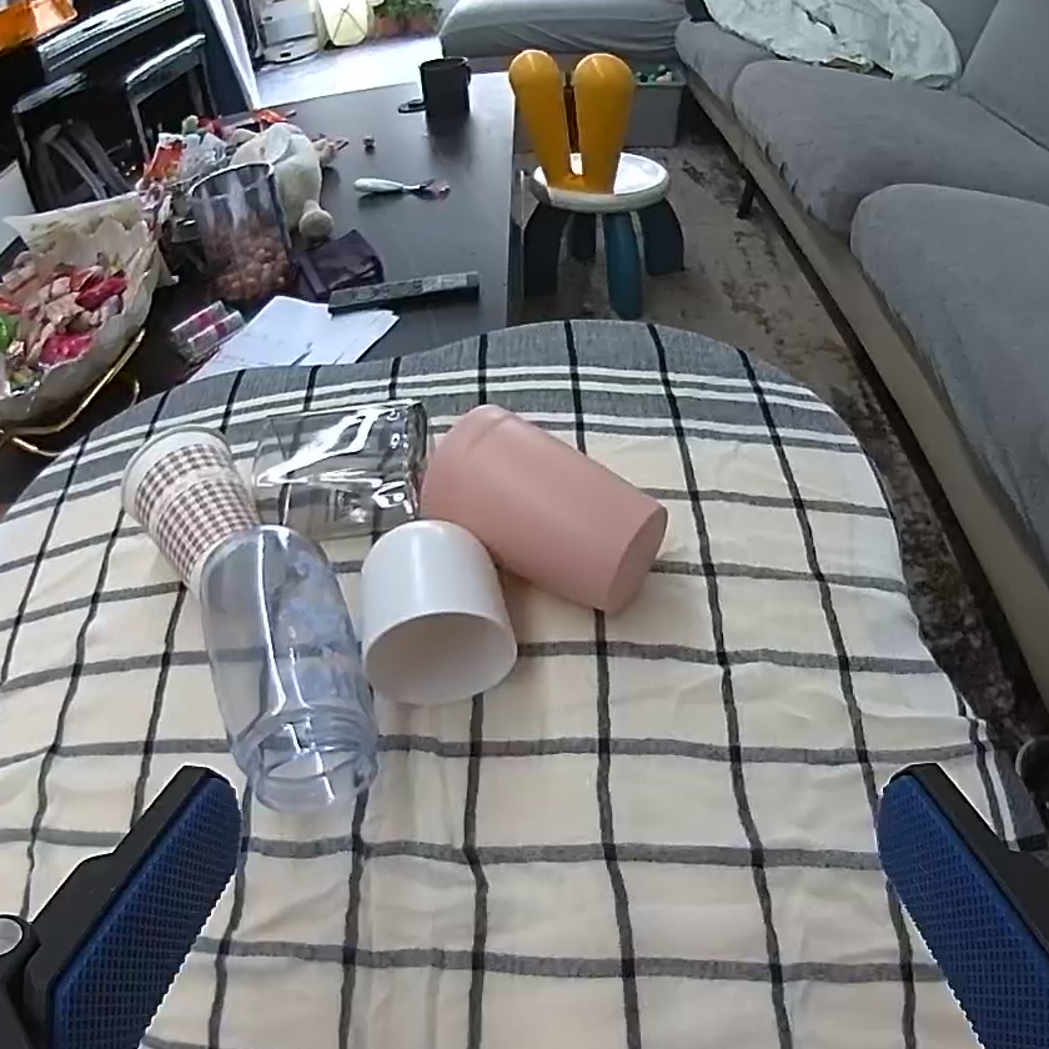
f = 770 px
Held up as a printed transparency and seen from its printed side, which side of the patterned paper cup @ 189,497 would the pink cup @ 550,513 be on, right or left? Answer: Right.
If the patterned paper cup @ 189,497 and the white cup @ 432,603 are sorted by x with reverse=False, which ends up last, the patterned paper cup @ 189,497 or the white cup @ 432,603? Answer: The white cup.
